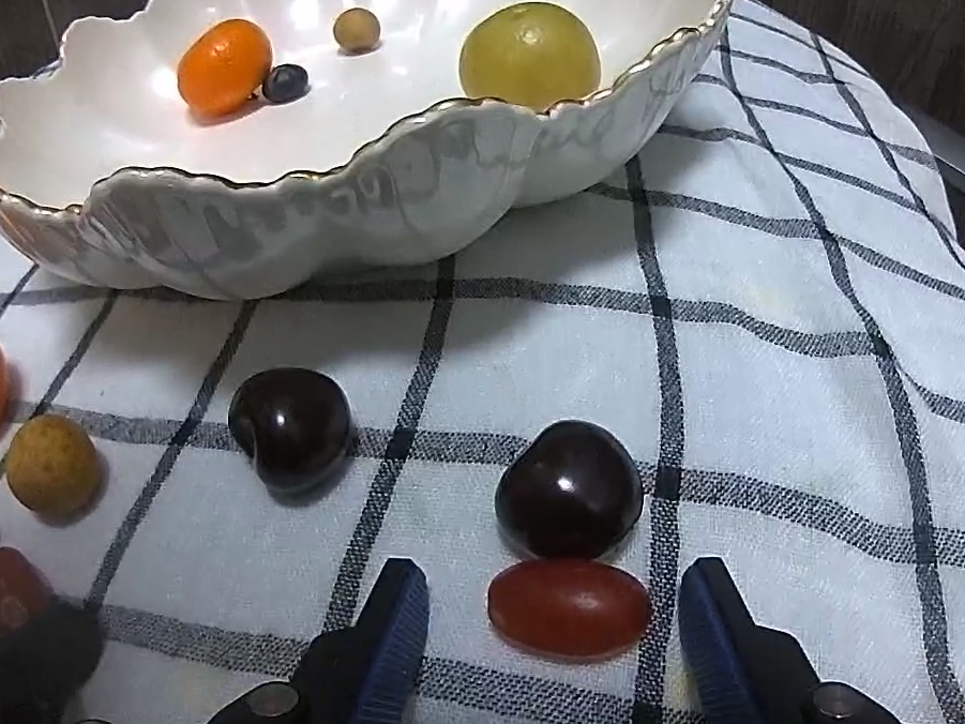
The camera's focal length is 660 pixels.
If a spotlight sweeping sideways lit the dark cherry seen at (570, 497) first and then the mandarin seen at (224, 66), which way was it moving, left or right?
left

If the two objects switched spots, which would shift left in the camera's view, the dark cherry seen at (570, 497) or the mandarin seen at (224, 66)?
the dark cherry

